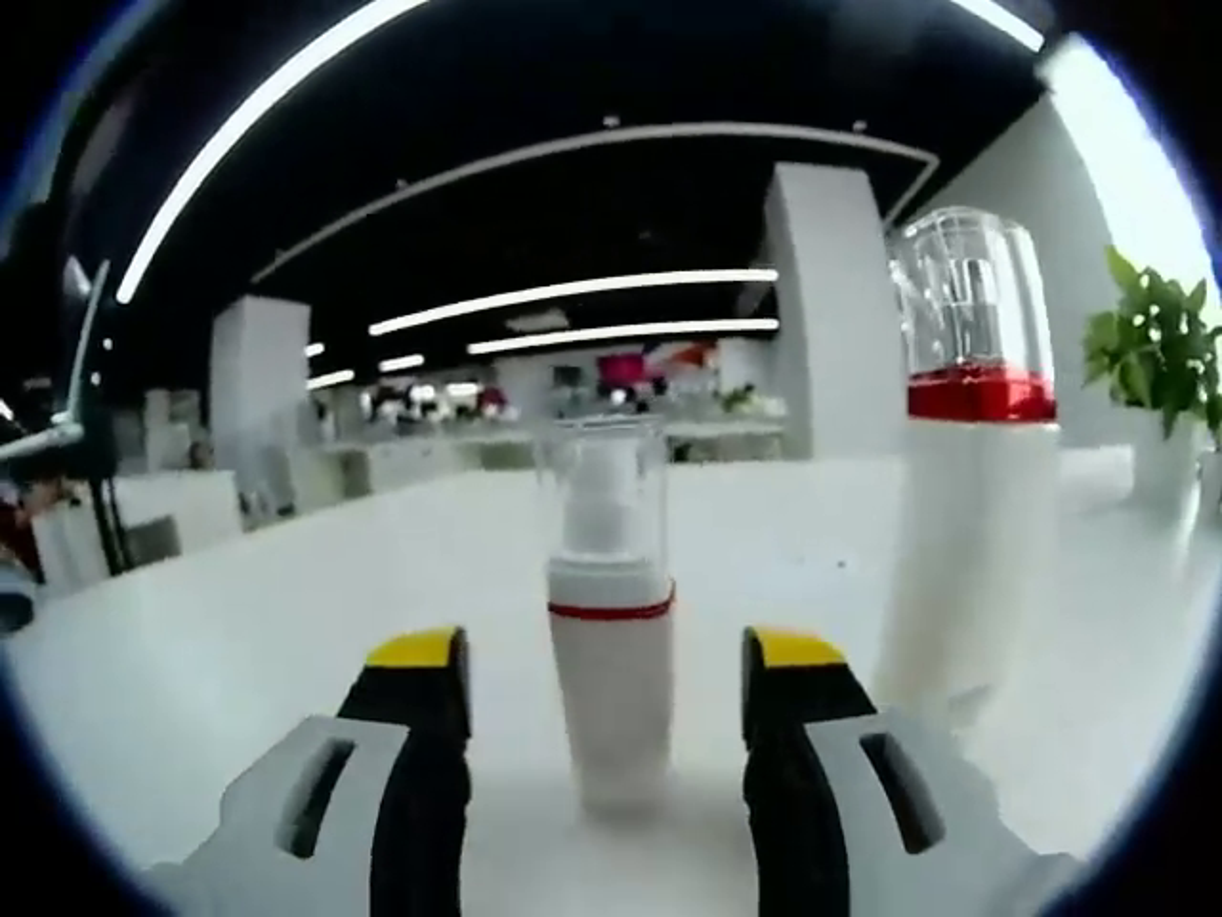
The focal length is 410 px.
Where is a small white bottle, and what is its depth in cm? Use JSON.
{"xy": [611, 640], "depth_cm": 8.1}
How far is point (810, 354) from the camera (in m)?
2.163
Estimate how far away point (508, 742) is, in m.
0.127
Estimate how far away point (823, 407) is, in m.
2.177
